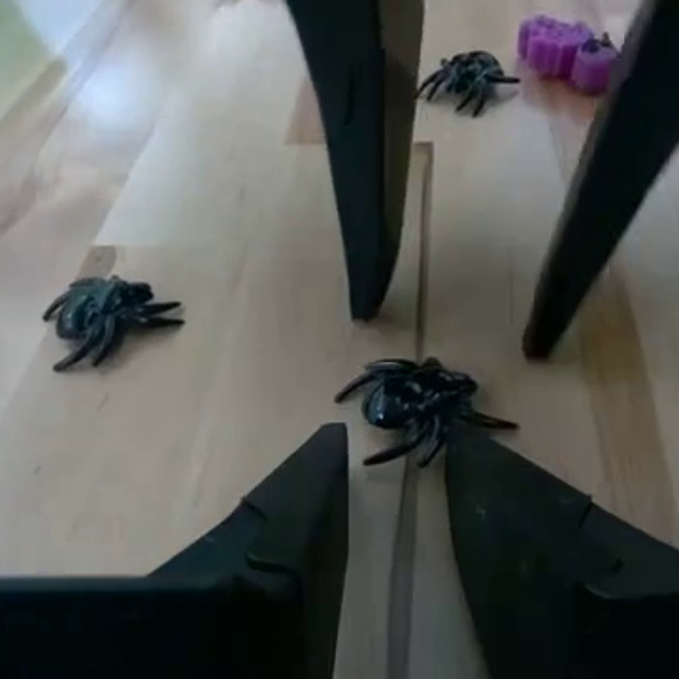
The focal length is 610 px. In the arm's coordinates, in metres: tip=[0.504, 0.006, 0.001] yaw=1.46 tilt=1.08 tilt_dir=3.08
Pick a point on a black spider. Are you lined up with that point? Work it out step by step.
Black spider: at (417, 400)
Where the gripper would land, going straight down: (399, 457)
Offset right in the picture ≈ 0.004 m
Offset up in the picture ≈ 0.010 m
Picture right, in the arm's axes = (cos(yaw), sin(yaw)) = (cos(1.46), sin(1.46)) = (0.111, 0.994)
Picture up, in the arm's axes = (-sin(yaw), cos(yaw)) = (-0.994, 0.111)
Move = offset right * picture right + offset up * picture up = 0.004 * (0.111, 0.994) + 0.010 * (-0.994, 0.111) = (-0.009, 0.005) m
Goal = tip + move = (0.504, 0.006) + (-0.009, 0.005) = (0.495, 0.011) m
Distance to move = sqrt((-0.009)^2 + 0.005^2) = 0.010 m
Lined up (within 0.02 m)? 0.010 < 0.02, so yes
